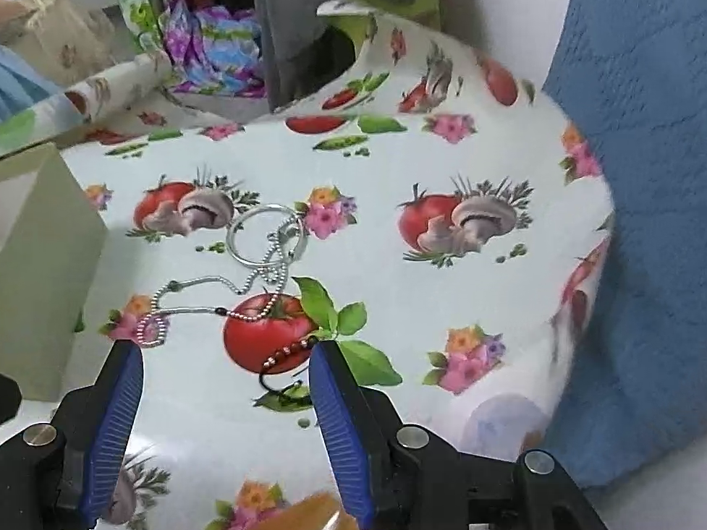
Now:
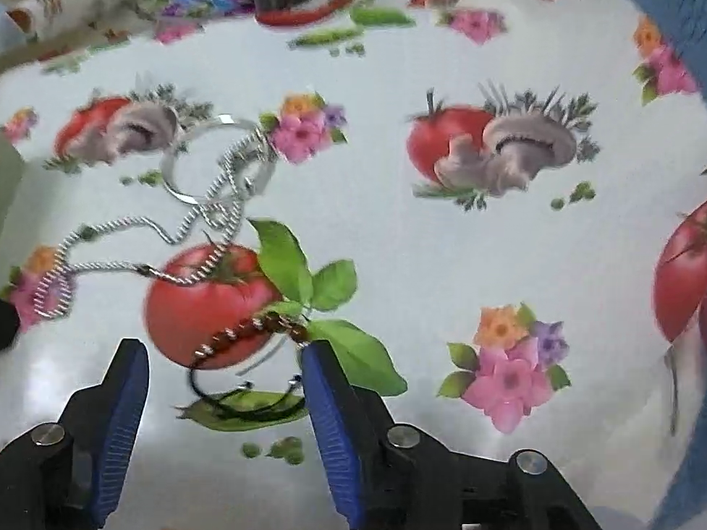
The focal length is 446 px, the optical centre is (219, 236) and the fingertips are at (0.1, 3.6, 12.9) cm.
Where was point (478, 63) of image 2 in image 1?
[452, 160]
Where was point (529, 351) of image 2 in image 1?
[481, 353]
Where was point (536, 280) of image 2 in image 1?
[484, 309]
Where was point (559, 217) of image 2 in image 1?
[501, 268]
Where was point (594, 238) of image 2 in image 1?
[523, 280]
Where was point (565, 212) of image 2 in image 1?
[505, 265]
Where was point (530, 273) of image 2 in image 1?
[480, 305]
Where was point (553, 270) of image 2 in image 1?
[496, 302]
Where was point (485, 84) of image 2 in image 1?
[455, 176]
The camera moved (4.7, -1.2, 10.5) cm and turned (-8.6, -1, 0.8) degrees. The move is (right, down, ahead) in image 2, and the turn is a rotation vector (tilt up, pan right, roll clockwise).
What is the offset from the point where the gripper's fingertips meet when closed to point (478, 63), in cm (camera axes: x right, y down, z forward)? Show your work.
In image 1: (452, 160)
Lens distortion: too large to triangulate
Estimated depth ≈ 24.4 cm
Right of the camera ≈ 17.3 cm
Down from the camera ≈ -11.6 cm
From the fingertips = (right, down, depth) − fingertips = (17.3, -11.6, 24.4) − (0.1, 3.6, 12.9) = (17.2, -15.2, 11.5) cm
Is that point where the fingertips would close? no
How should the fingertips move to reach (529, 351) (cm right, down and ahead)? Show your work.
In image 1: (481, 353)
Lens distortion: large, but it has little effect on this depth
With the camera's turn undone = (481, 353) rotated by (8.6, 1, -0.8) degrees = (485, 281)
Shift in y = 281 − 351 = -70 px
Pixels from centre = 281 − 236 = 45 px
Depth = (focal length × move down − pixels from centre × move ahead) / shift = (446 × (-1.2) − 45 × 10.5) / (-70) = (-535.2 − 472.5) / (-70) = -1007.7 / (-70) = 14.4 cm
Right of the camera ≈ 12.6 cm
Down from the camera ≈ 4.6 cm
From the fingertips = (right, down, depth) − fingertips = (12.6, 4.6, 14.4) − (0.1, 3.6, 12.9) = (12.5, 1.0, 1.5) cm
Is that point where the fingertips would close? no
